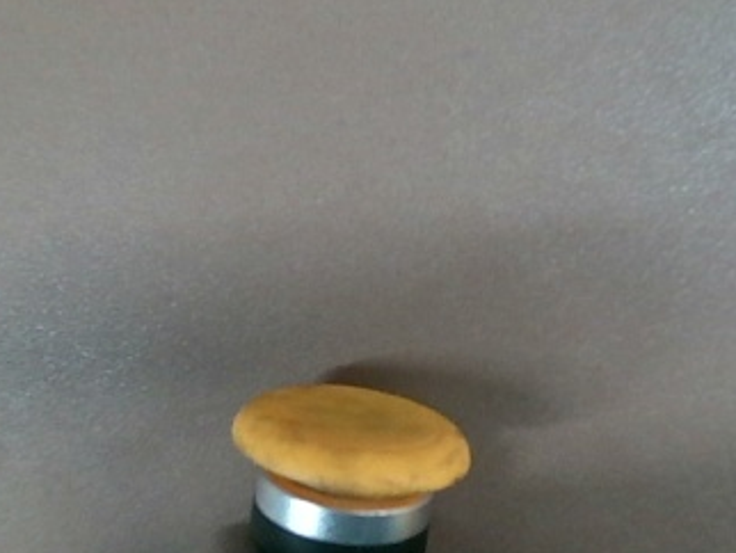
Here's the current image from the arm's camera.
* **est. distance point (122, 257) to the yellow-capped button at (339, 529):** 6.9 cm
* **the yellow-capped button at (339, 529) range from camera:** 13.7 cm
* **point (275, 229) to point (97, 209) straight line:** 3.6 cm
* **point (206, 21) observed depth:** 16.5 cm
